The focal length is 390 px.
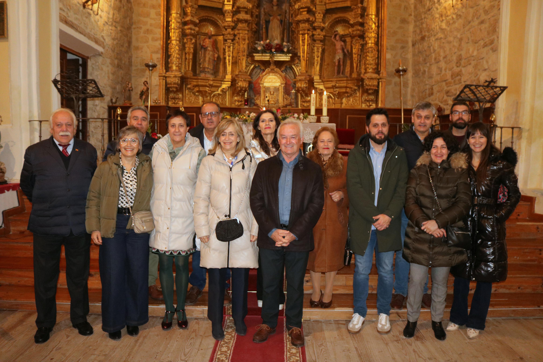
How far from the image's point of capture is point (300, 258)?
2.81 meters

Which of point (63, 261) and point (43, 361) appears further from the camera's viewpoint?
point (63, 261)

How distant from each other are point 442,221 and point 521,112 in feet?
11.6

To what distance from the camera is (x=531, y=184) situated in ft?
17.6

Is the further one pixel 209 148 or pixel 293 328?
pixel 209 148

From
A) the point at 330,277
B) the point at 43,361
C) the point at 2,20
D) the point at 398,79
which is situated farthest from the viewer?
the point at 398,79

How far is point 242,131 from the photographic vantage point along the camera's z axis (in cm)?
292

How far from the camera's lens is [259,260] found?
298 centimetres

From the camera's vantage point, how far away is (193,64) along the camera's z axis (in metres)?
9.59

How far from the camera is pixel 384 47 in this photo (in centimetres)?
882

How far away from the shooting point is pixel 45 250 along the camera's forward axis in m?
2.91

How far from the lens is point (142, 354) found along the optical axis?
8.96 feet

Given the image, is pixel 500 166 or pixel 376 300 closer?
pixel 500 166

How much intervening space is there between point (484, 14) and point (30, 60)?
6.99 metres

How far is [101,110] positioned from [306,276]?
6674mm

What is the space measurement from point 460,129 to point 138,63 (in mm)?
8863

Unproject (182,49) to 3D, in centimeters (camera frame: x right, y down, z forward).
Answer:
(-210, -310, 929)

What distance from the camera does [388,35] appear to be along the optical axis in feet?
32.7

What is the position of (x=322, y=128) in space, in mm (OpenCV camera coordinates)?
(411, -421, 3174)

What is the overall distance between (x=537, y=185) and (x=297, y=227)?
4363 millimetres

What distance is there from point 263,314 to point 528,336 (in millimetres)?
2124

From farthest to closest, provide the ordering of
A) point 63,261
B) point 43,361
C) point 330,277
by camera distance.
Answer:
1. point 63,261
2. point 330,277
3. point 43,361

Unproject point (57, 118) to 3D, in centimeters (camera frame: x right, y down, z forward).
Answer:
(-159, -46, 291)
